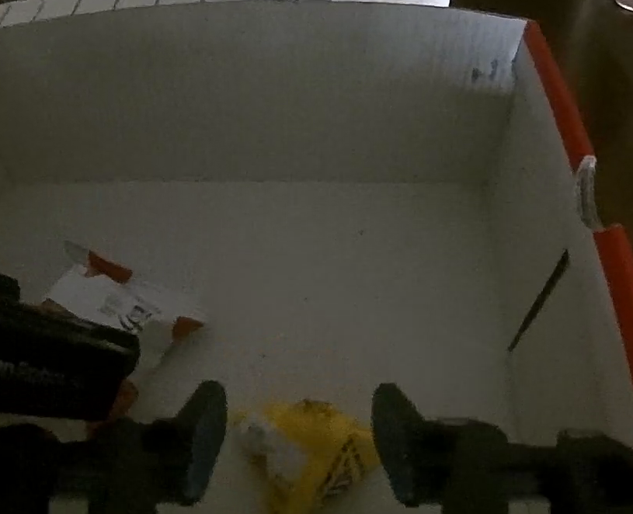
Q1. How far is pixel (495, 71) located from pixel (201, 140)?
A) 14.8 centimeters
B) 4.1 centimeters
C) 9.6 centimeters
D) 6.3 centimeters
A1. A) 14.8 centimeters

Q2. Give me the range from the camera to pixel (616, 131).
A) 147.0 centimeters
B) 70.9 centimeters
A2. A) 147.0 centimeters

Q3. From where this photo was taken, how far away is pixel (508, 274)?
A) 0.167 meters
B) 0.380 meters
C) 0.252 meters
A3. C) 0.252 meters

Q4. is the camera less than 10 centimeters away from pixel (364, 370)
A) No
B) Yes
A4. A) No

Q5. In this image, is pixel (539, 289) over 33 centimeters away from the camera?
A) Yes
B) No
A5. B) No

